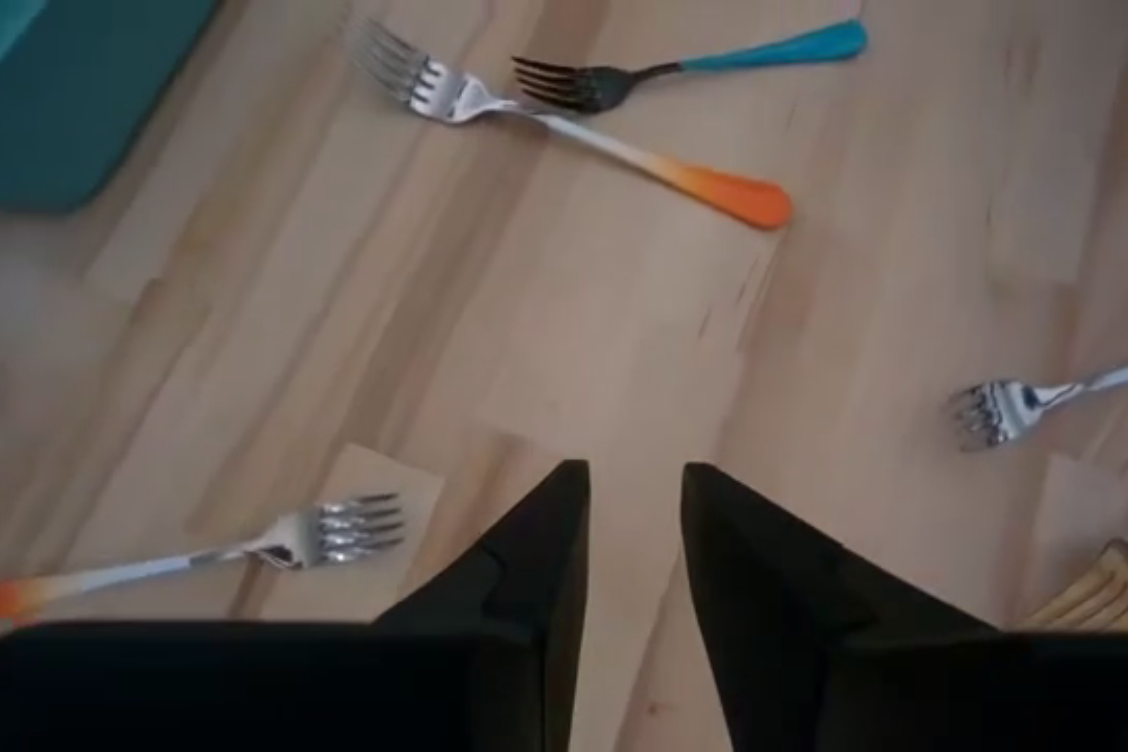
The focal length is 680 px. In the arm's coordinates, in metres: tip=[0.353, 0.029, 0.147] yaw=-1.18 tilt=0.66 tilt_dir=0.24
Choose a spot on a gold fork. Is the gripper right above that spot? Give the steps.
Gold fork: pixel (1108, 602)
Going straight down, the gripper lands at: (565, 555)
Error right in the picture ≈ 0.222 m
Error up in the picture ≈ -0.019 m
Picture right, in the arm's axes = (cos(yaw), sin(yaw)) = (cos(-1.18), sin(-1.18)) = (0.381, -0.925)
Picture up, in the arm's axes = (-sin(yaw), cos(yaw)) = (0.925, 0.381)
Move = error right * picture right + error up * picture up = 0.222 * (0.381, -0.925) + (-0.019) * (0.925, 0.381) = (0.067, -0.213) m
Target = tip + move = (0.353, 0.029) + (0.067, -0.213) = (0.420, -0.184) m
Distance to move = sqrt(0.067^2 + (-0.213)^2) = 0.223 m
Lined up (within 0.02 m)? 0.223 >= 0.02, so no
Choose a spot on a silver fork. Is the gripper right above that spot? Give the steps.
Silver fork: pixel (1001, 408)
Going straight down, the gripper lands at: (565, 555)
Error right in the picture ≈ 0.185 m
Error up in the picture ≈ 0.060 m
Picture right, in the arm's axes = (cos(yaw), sin(yaw)) = (cos(-1.18), sin(-1.18)) = (0.381, -0.925)
Picture up, in the arm's axes = (-sin(yaw), cos(yaw)) = (0.925, 0.381)
Move = error right * picture right + error up * picture up = 0.185 * (0.381, -0.925) + 0.060 * (0.925, 0.381) = (0.126, -0.148) m
Target = tip + move = (0.353, 0.029) + (0.126, -0.148) = (0.479, -0.119) m
Distance to move = sqrt(0.126^2 + (-0.148)^2) = 0.194 m
Lined up (within 0.02 m)? 0.194 >= 0.02, so no
